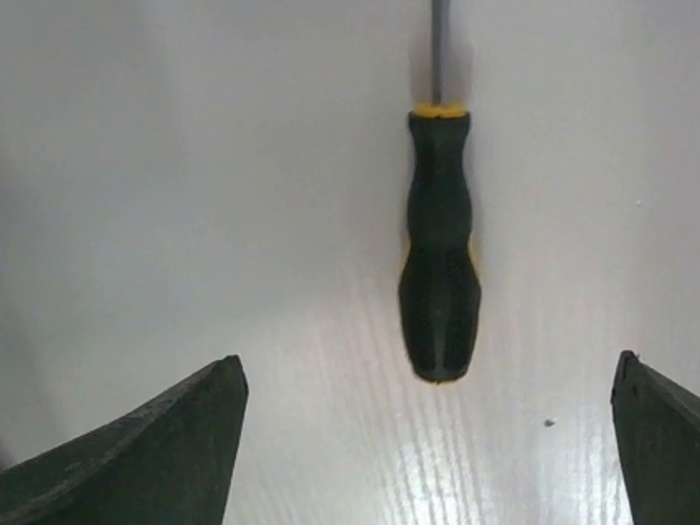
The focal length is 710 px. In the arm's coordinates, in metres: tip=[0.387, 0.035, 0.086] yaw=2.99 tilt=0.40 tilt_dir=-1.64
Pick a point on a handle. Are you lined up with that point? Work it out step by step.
Handle: pixel (441, 260)
Where the gripper would land: (436, 254)
Gap right in the picture ≈ 0.002 m
Gap up in the picture ≈ -0.002 m
Picture right, in the arm's axes = (cos(yaw), sin(yaw)) = (cos(2.99), sin(2.99)) = (-0.989, 0.151)
Picture up, in the arm's axes = (-sin(yaw), cos(yaw)) = (-0.151, -0.989)
Move = gap right * picture right + gap up * picture up = 0.002 * (-0.989, 0.151) + (-0.002) * (-0.151, -0.989) = (-0.002, 0.002) m
Target = tip + move = (0.387, 0.035) + (-0.002, 0.002) = (0.385, 0.037) m
Distance to move = sqrt((-0.002)^2 + 0.002^2) = 0.003 m
Lined up (within 0.02 m)? 0.003 < 0.02, so yes
